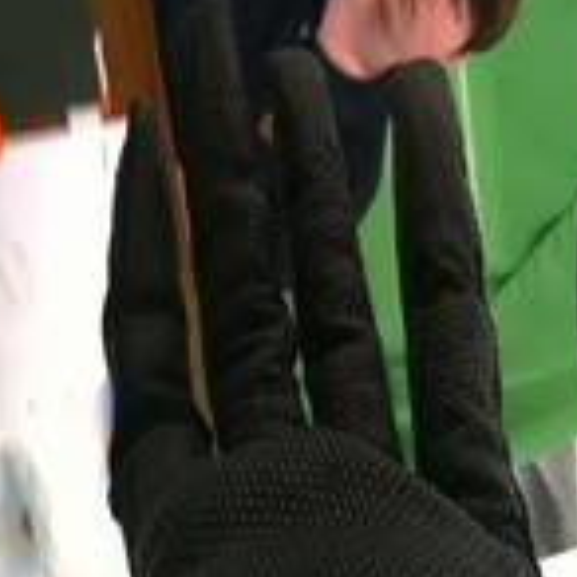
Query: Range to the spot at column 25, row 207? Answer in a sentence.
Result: The distance from the camera to the spot at column 25, row 207 is 26.9 cm.
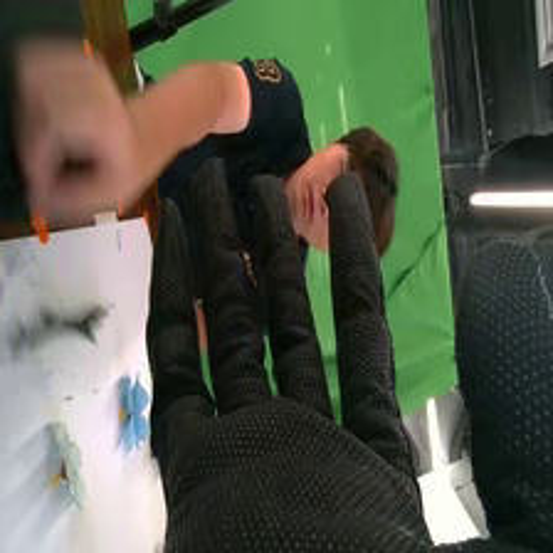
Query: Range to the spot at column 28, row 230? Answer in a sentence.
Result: The distance from the camera to the spot at column 28, row 230 is 22.8 cm.
